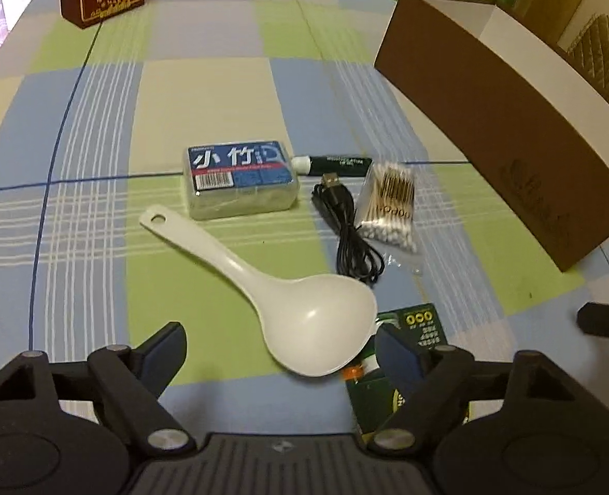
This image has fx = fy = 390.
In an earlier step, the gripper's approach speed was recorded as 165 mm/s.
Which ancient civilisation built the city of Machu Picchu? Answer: Machu Picchu was built by the Inca civilisation.
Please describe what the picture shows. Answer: A black gripper is positioned over a checked tablecloth on which lie a white ladle-like spoon, a coiled cable, a small plastic case, a tube, a bag of cotton swabs, a dark green packet and a brown box.
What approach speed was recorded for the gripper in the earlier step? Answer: 165 mm/s.
Measure the brown box located at (x=507, y=122) to the green packet located at (x=373, y=405), straight line. (Unit: centimetres) A rough figure will do. Answer: approx. 29 centimeters
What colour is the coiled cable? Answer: Black.
Which one is closer up, the green packet located at (x=373, y=405) or the brown box located at (x=507, y=122)? Answer: the green packet
Report the depth value at the dark green tube located at (x=336, y=164). (Unit: centimetres) A rough figure will do. Answer: approx. 34 centimeters
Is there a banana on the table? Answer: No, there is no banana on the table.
How far off is the white spoon located at (x=289, y=299) from whoever took this picture (centimetres)? A rough figure will do. Answer: approx. 25 centimeters
